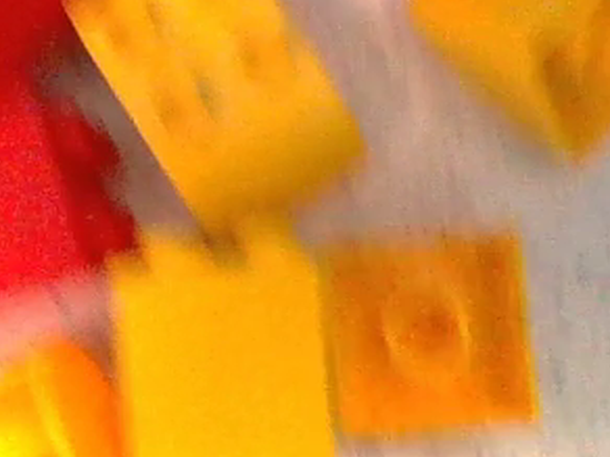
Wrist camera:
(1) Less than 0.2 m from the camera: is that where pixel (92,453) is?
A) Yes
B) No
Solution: A) Yes
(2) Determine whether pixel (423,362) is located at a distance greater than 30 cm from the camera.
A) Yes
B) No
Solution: B) No
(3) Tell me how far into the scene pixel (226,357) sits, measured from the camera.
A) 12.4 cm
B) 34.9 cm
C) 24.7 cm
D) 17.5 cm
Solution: A) 12.4 cm
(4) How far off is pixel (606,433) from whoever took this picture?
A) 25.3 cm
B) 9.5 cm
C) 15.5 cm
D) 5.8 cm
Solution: C) 15.5 cm
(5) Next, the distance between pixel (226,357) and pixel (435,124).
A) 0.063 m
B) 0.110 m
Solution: A) 0.063 m
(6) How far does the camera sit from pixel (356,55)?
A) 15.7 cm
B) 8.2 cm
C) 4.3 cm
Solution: A) 15.7 cm
